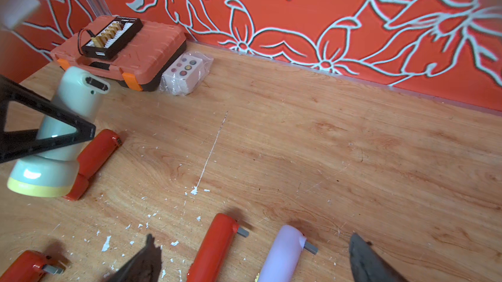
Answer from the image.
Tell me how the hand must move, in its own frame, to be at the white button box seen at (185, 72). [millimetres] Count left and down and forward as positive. [160, -12, 406]
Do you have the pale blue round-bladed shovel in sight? no
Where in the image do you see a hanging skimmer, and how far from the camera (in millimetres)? no hanging skimmer in view
